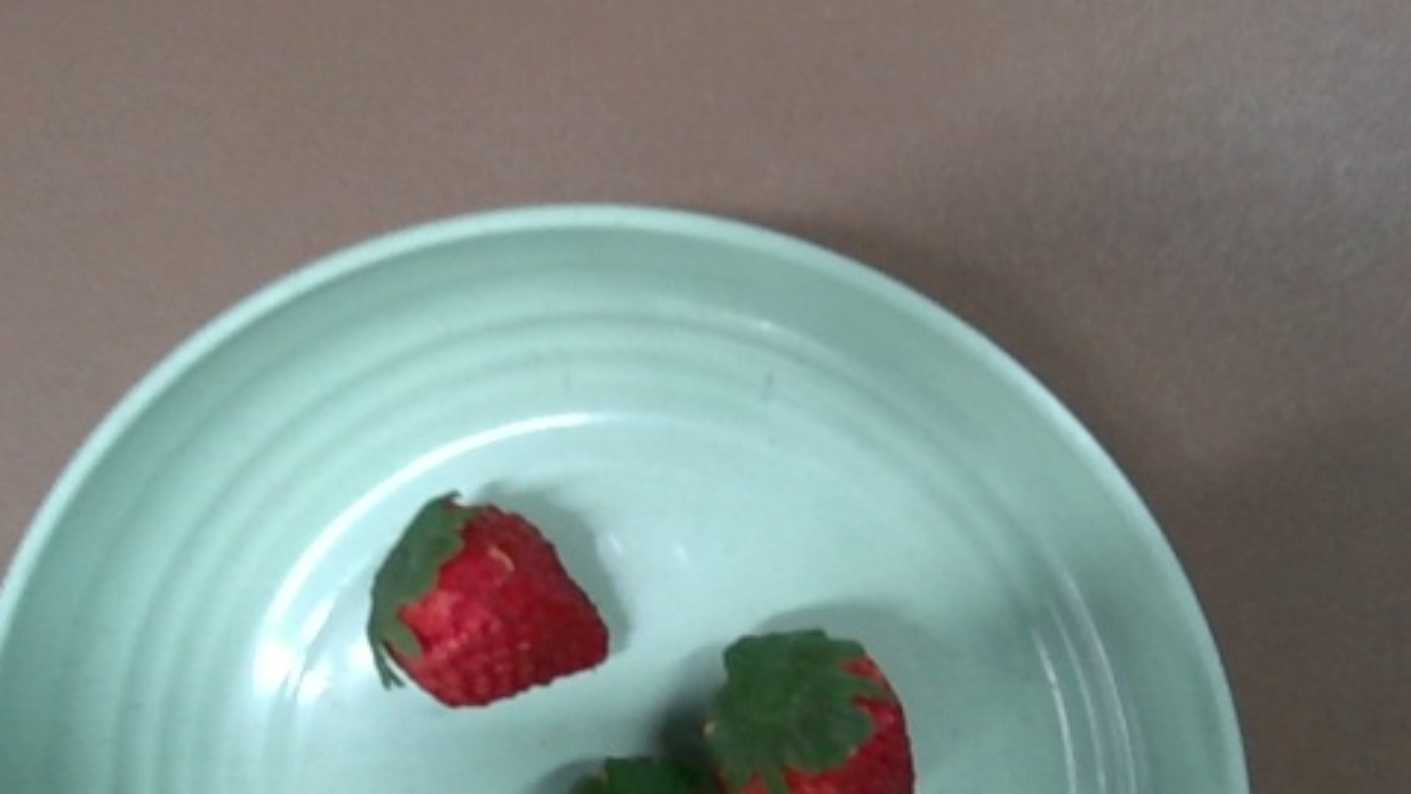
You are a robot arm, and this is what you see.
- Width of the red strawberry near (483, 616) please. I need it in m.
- approx. 0.031 m
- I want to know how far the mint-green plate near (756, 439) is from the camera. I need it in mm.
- approx. 185 mm
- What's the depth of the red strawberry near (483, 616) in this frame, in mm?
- approx. 166 mm
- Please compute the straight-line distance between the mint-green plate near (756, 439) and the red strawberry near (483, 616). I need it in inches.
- approx. 2.1 in
